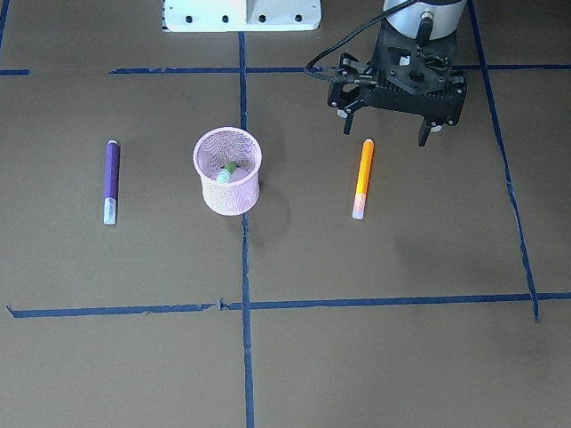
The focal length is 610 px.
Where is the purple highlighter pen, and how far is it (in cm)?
(112, 170), 90.1 cm
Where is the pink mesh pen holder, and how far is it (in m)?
(228, 159), 0.901 m
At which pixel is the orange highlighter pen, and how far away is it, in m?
(367, 161), 0.927 m
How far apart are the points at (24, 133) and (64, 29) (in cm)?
20.7
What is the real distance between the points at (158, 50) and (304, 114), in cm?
26.8
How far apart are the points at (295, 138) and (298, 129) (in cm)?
2.0
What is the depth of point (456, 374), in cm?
81.0
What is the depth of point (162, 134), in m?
0.939
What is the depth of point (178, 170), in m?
0.916
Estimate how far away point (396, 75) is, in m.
0.566
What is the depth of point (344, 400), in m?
0.788
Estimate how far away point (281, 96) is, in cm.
97.8
